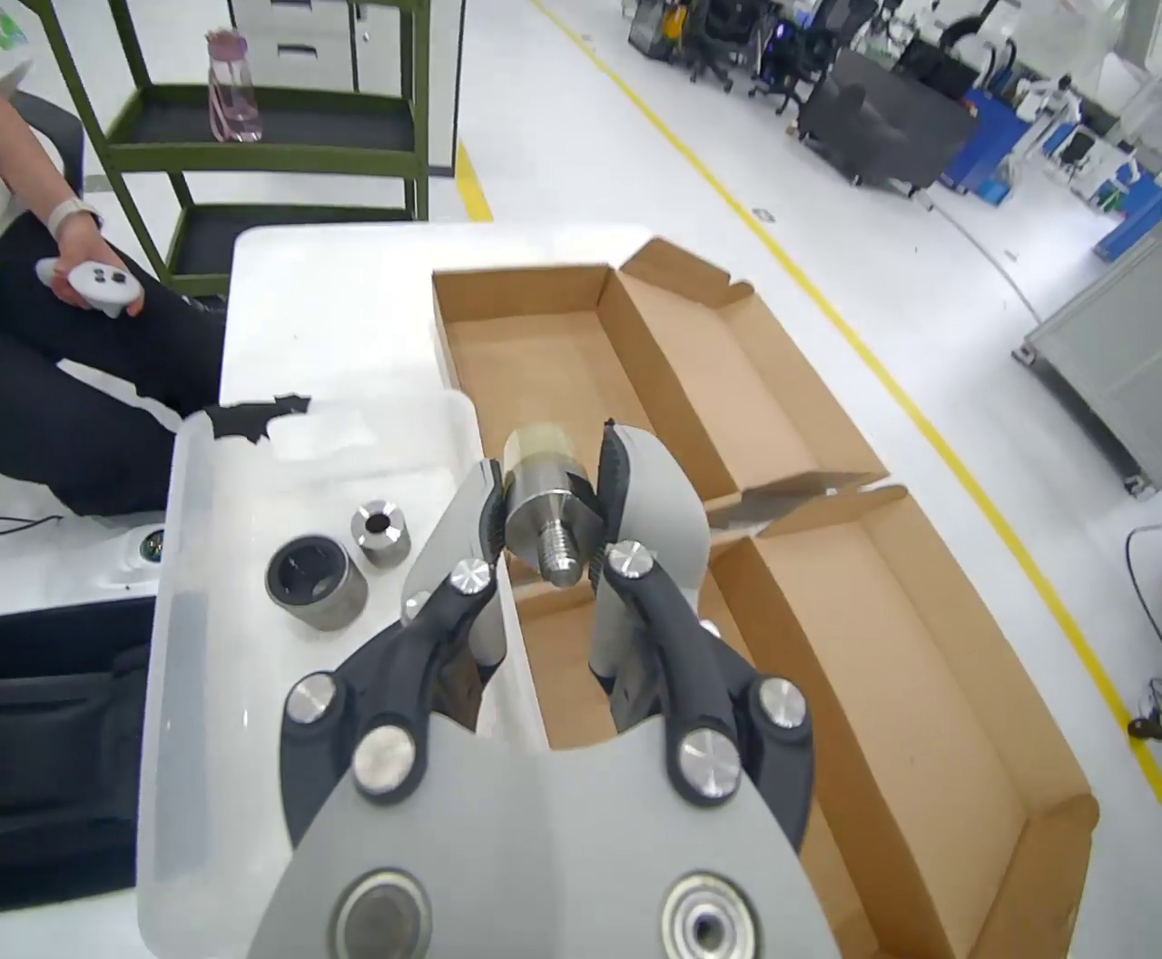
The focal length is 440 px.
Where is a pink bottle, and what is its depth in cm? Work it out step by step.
Location: (231, 87)
Edges: (208, 87), (252, 85)
Apparent size = √((252 − 208)² + (87 − 85)²) = 44 px
Physical size ≈ 9.2 cm
Depth = focal length × physical size / apparent size = 440 × 9.2 / 44 = 92.0 cm
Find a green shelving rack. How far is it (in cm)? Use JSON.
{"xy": [263, 155], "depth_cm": 86.9}
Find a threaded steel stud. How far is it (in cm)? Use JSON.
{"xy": [543, 513], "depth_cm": 10.8}
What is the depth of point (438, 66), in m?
1.500
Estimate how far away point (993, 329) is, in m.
2.086
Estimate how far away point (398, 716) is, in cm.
6.2
